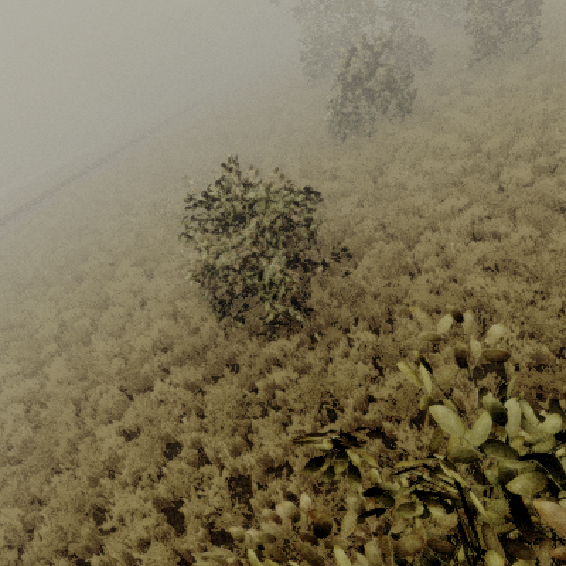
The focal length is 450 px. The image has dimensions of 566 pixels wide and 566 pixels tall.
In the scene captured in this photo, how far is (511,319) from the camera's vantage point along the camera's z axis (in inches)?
247

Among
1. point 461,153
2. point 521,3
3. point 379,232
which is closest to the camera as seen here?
point 379,232

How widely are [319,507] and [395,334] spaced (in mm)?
3063

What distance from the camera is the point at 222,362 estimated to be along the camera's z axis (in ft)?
26.5

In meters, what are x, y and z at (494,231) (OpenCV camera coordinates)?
(3.96, -0.97, 8.61)

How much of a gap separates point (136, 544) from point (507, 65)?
65.4 feet

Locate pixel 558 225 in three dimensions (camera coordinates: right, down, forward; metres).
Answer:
(4.66, -0.97, 7.79)

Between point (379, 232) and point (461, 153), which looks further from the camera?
point (461, 153)

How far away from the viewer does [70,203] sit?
28146 mm

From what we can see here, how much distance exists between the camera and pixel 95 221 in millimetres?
21018

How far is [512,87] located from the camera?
14499mm

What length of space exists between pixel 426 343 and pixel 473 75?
613 inches

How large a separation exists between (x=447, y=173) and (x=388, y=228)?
2846 mm

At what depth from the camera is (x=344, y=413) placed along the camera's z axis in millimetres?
6052

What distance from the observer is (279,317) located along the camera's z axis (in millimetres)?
7251

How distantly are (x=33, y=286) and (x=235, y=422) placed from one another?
38.4 feet

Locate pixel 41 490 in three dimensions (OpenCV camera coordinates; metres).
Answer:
(-3.87, 3.31, 7.16)

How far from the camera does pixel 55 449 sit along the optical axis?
730 cm

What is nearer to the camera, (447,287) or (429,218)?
(447,287)

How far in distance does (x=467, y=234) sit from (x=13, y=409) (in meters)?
9.62

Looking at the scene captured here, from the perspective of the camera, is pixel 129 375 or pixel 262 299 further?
pixel 129 375

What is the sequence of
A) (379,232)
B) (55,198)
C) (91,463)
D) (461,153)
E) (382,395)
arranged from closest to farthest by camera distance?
1. (382,395)
2. (91,463)
3. (379,232)
4. (461,153)
5. (55,198)
